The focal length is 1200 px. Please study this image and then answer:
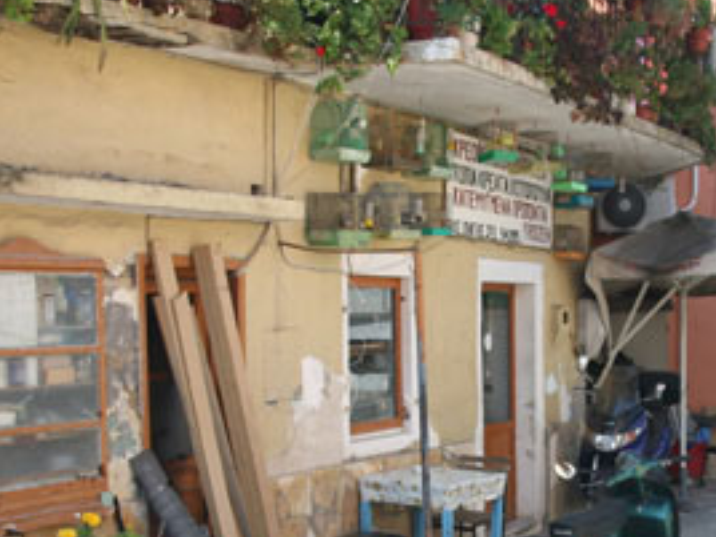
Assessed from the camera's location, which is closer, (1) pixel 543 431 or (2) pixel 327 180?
(2) pixel 327 180

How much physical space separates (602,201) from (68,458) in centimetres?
790

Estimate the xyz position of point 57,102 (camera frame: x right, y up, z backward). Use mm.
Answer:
(-1630, 891, -6966)

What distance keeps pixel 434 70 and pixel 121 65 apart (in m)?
2.22

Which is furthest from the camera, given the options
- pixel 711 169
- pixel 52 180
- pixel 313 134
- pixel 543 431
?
pixel 711 169

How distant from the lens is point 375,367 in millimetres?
9458

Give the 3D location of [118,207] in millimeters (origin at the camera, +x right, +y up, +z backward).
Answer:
(-1297, 321, -6867)

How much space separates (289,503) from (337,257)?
6.01 ft

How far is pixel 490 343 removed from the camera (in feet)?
36.7

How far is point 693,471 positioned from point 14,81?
955cm

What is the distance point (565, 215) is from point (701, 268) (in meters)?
1.53

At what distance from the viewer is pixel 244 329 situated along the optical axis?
8.00 m

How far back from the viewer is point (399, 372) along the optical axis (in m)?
9.65

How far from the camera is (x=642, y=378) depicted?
13.1 meters

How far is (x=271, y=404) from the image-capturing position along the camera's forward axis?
816 centimetres

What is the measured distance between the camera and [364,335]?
932cm

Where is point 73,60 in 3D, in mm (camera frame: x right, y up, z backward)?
(-1557, 1138, -7053)

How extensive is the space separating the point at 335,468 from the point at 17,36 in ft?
12.1

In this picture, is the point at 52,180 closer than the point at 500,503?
Yes

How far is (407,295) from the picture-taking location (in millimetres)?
9713

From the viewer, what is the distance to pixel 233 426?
7.46 meters

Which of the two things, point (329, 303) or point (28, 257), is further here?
point (329, 303)

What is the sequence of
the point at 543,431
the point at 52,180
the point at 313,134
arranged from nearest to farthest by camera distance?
the point at 52,180 → the point at 313,134 → the point at 543,431
